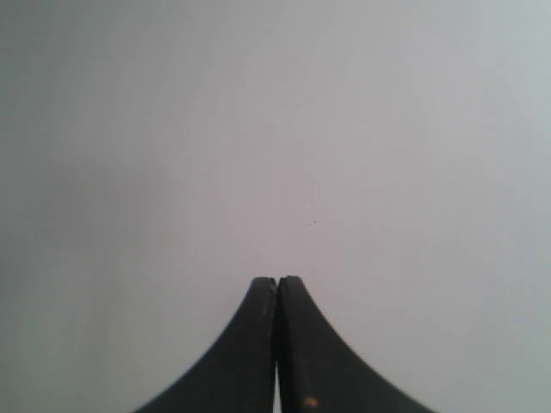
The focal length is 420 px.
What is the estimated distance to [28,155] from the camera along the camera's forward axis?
2.035 feet

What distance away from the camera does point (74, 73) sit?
0.623m

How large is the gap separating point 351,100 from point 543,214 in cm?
27.6

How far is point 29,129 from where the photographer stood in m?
0.623

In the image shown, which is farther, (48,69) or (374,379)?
(48,69)

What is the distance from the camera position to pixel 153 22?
0.613m

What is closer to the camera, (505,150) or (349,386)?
(349,386)

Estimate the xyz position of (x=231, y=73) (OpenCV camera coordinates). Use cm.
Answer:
(-6.0, -16.4, 59.7)

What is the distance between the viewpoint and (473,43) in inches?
21.80

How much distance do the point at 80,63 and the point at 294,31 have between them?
313mm

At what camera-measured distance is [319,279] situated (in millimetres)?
560

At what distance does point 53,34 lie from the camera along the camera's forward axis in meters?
0.630

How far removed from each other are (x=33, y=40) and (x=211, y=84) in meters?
0.279

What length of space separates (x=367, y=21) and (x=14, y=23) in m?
0.516

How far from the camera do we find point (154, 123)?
0.607 meters

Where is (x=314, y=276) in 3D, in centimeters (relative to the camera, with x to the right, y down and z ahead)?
(5.4, 11.4, 56.1)

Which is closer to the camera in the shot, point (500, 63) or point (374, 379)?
point (374, 379)

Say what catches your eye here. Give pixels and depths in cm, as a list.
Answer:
- wall [275, 129]: 58.6 cm
